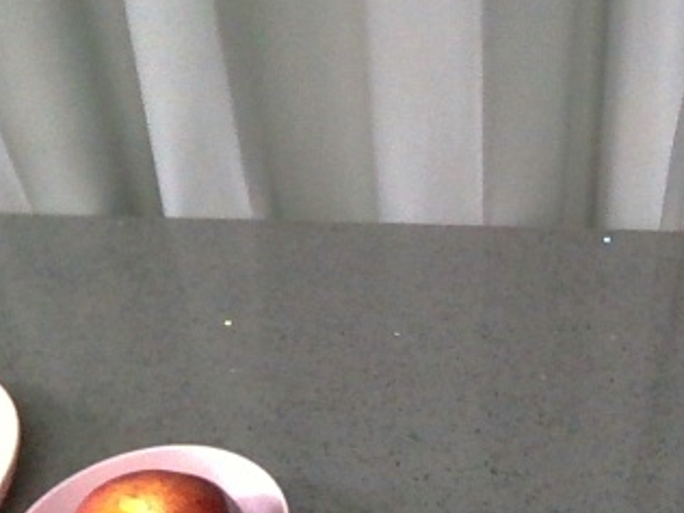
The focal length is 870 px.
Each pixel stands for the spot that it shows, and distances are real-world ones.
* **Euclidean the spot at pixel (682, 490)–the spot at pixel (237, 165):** 46.8 cm
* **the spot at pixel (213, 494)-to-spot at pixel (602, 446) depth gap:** 10.2 cm
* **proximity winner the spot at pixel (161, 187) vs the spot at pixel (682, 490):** the spot at pixel (682, 490)
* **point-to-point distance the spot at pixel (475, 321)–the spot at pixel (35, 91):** 41.5 cm
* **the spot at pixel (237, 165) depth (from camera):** 75.6 cm
